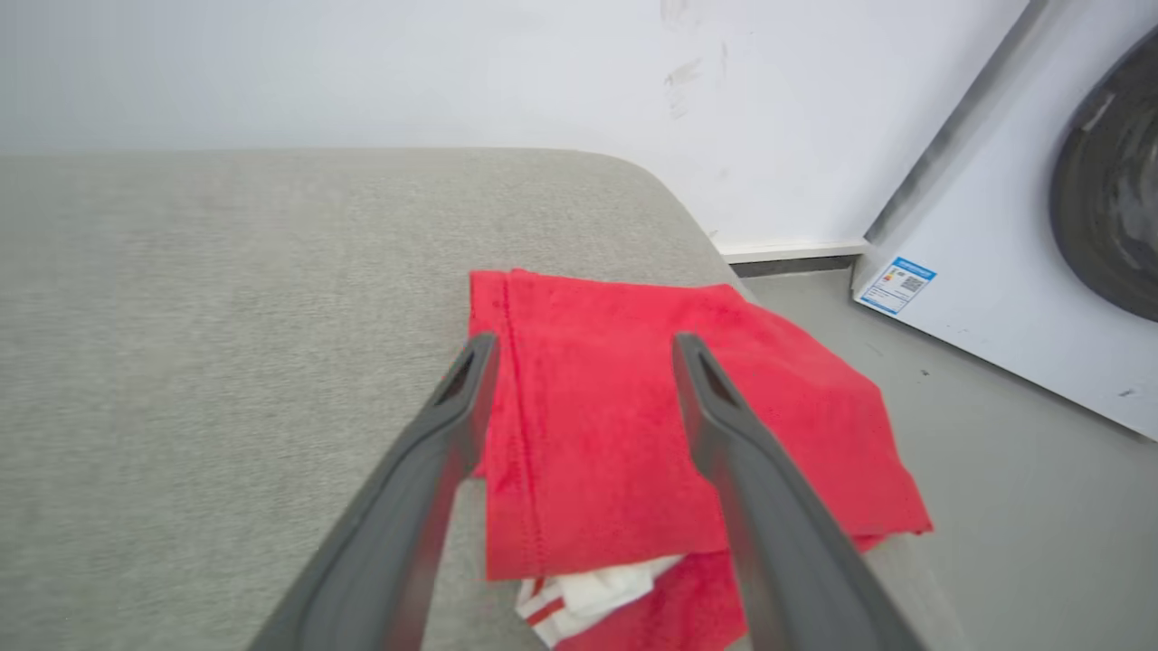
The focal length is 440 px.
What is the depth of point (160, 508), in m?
0.15
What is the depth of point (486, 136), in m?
0.55
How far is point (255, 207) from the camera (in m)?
0.28
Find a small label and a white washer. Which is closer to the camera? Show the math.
Small label: pixel (897, 282), depth ≈ 80.3 cm
White washer: pixel (1041, 270), depth ≈ 67.8 cm
Depths: 67.8 < 80.3
Closer to the camera: white washer
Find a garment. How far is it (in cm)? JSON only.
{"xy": [616, 426], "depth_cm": 19.4}
